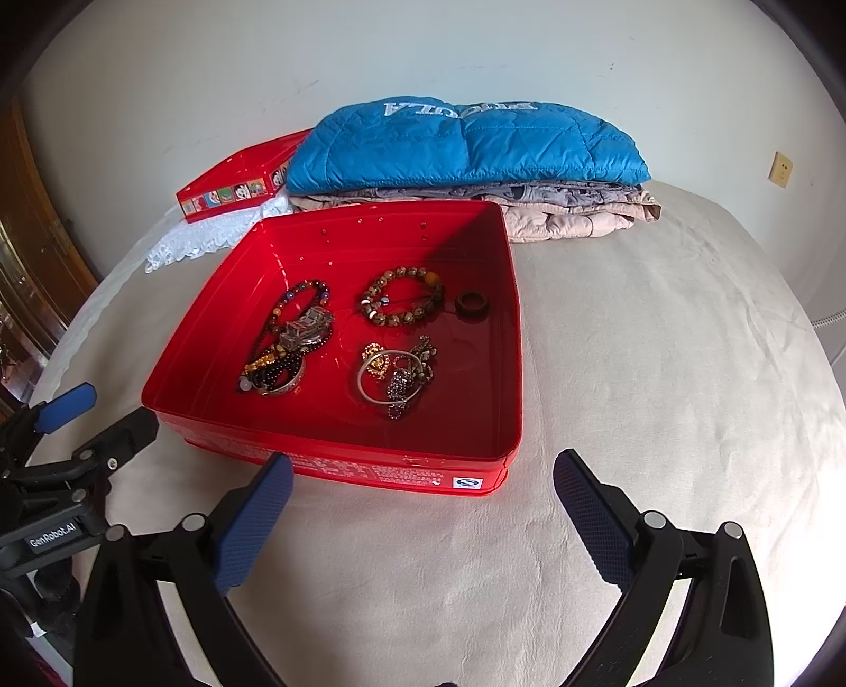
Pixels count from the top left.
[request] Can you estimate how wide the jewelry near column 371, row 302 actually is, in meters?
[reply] Somewhere near 0.07 m.
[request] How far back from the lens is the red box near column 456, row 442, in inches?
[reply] 8 in or so.
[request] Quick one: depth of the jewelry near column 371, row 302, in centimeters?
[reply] It's 28 cm away.
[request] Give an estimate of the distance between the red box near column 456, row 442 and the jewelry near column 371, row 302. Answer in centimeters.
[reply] The distance is about 15 cm.
